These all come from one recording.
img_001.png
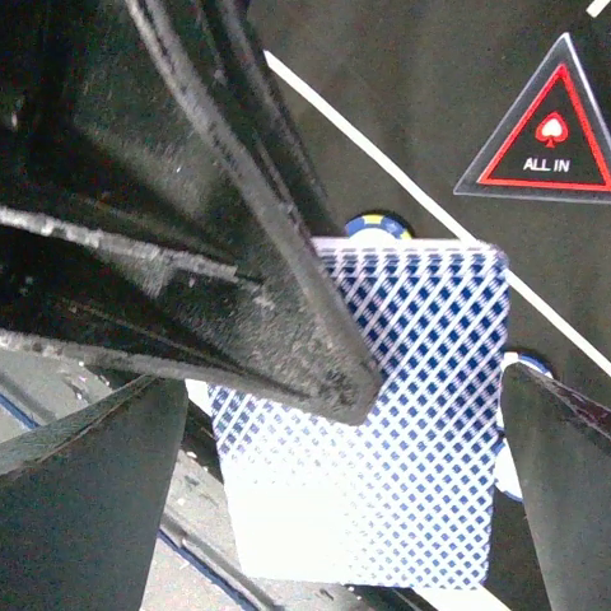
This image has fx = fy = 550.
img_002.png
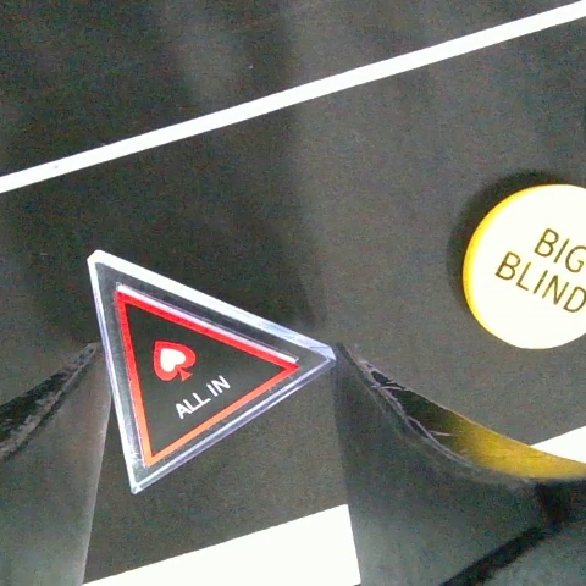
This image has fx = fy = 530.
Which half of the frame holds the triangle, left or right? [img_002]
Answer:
left
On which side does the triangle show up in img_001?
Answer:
right
